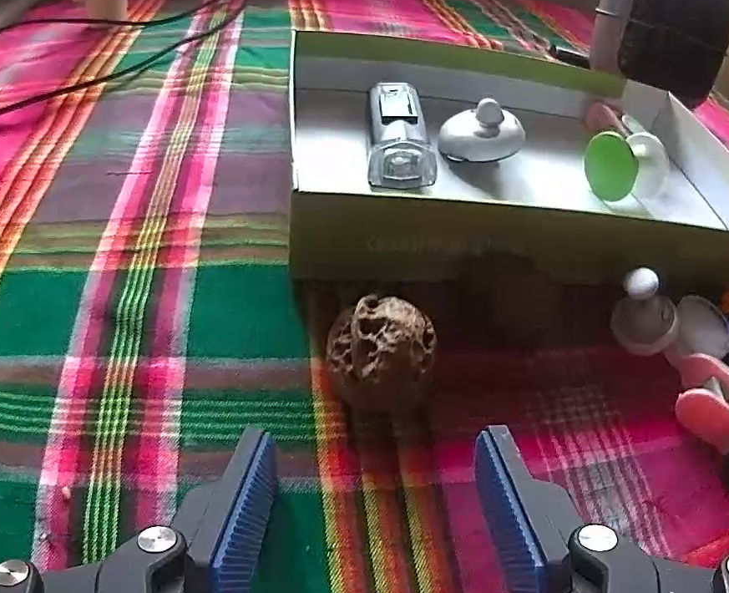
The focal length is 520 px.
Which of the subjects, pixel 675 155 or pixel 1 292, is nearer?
pixel 1 292

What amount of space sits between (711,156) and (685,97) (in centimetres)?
13.7

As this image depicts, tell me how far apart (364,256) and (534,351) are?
0.063m

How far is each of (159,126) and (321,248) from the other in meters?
0.130

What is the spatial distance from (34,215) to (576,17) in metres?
0.621

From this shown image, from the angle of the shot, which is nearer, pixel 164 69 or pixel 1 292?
pixel 1 292

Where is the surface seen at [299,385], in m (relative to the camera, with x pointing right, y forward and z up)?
(-0.018, 0.142, -0.025)

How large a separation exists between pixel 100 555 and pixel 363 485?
69 millimetres

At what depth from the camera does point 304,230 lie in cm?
14.9

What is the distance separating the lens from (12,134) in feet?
0.694

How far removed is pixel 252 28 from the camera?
0.325 m

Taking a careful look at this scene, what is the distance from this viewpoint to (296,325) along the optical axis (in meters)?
0.156

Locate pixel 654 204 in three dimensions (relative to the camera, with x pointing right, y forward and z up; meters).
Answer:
(0.151, 0.236, 0.049)

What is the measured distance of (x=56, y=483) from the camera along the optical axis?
11.0 cm

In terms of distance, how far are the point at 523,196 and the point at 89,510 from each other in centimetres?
20.2

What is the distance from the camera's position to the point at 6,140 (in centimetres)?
20.8

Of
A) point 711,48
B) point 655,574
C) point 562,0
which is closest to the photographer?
point 655,574

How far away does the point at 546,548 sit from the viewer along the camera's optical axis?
7.3 cm

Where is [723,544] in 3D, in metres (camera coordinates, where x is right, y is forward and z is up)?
(0.112, 0.118, -0.077)

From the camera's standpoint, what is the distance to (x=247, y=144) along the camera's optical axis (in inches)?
8.59

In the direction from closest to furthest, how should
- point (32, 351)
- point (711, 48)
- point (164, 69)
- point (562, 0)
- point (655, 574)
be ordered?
point (655, 574)
point (32, 351)
point (164, 69)
point (711, 48)
point (562, 0)

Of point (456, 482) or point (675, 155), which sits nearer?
point (456, 482)

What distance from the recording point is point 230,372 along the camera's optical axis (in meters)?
0.142
